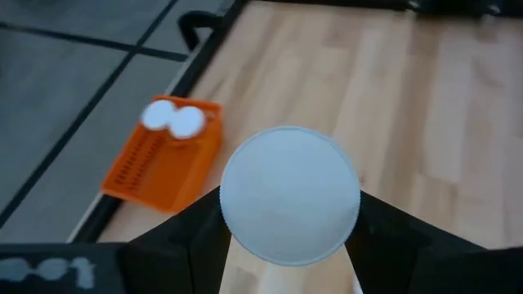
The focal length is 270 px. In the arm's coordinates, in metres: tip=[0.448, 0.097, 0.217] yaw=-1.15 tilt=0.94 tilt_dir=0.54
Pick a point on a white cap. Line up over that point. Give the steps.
White cap: at (289, 189)
Going straight down, the gripper lands at: (287, 195)
Gap right in the picture ~ 0.003 m
Gap up in the picture ~ -0.009 m, ignoring height (the point only appears above the landing spot because of the viewpoint)
Picture right, in the arm's axes = (cos(yaw), sin(yaw)) = (cos(-1.15), sin(-1.15)) = (0.408, -0.913)
Picture up, in the arm's axes = (-sin(yaw), cos(yaw)) = (0.913, 0.408)
Move = gap right * picture right + gap up * picture up = 0.003 * (0.408, -0.913) + (-0.009) * (0.913, 0.408) = (-0.007, -0.006) m
Target = tip + move = (0.448, 0.097) + (-0.007, -0.006) = (0.441, 0.091) m
Length of the move = sqrt((-0.007)**2 + (-0.006)**2) = 0.009 m
Lined up before moving (within 0.02 m)? 0.009 < 0.02, so yes
